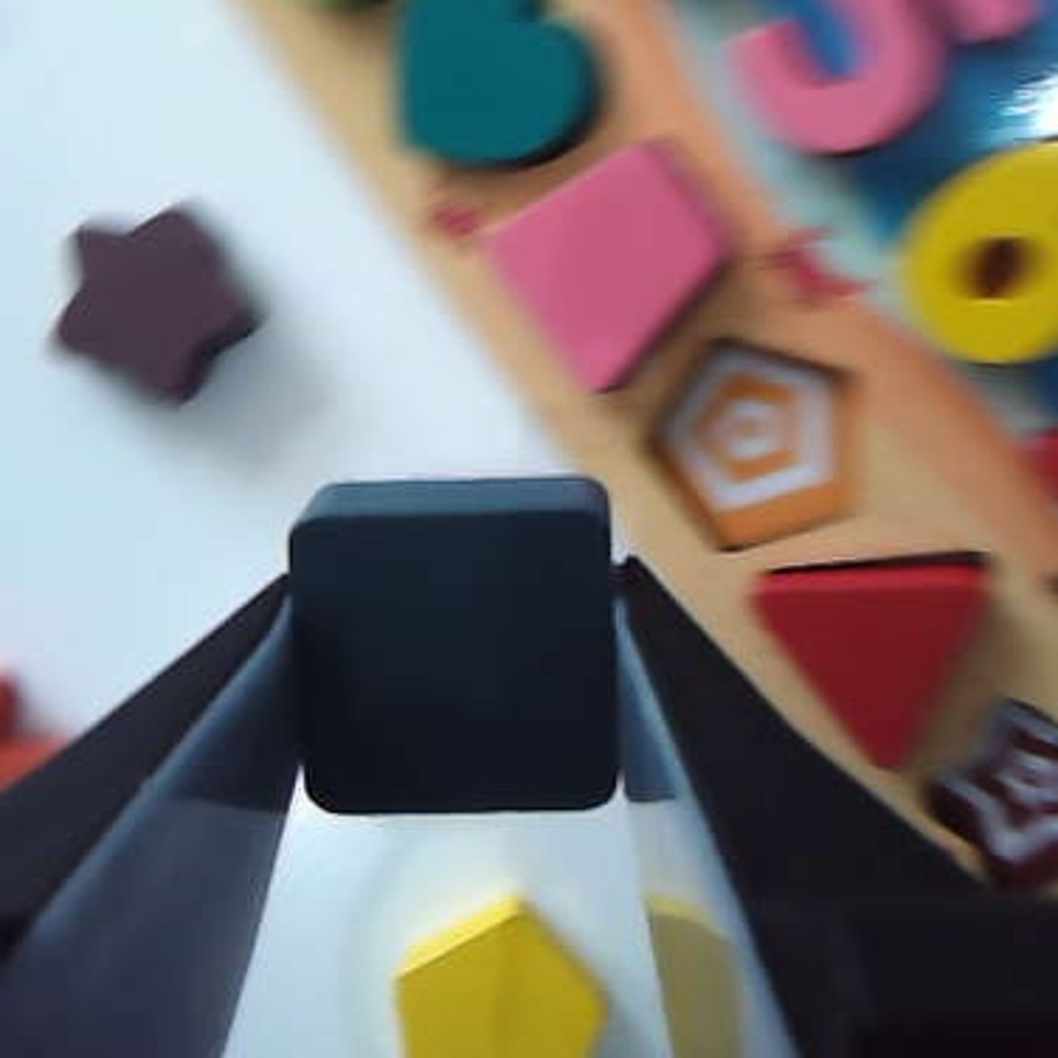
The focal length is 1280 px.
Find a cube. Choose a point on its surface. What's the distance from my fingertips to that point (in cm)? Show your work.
Where the fingertips would meet: pixel (457, 606), depth ≈ 13.7 cm
Cube: pixel (451, 645), depth ≈ 12.7 cm
Forward = object depth - fingertip depth = 12.7 - 13.7 = -1.0 cm
Right of the fingertips ≈ 0.0 cm
Down from the fingertips ≈ 0.2 cm
Distance = sqrt(forward^2 + right^2 + down^2) = sqrt((-1.0)^2 + 0.0^2 + 0.2^2) = 1.0 cm
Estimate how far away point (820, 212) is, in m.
0.203
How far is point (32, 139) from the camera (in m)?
0.236
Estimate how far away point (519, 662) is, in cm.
12.7
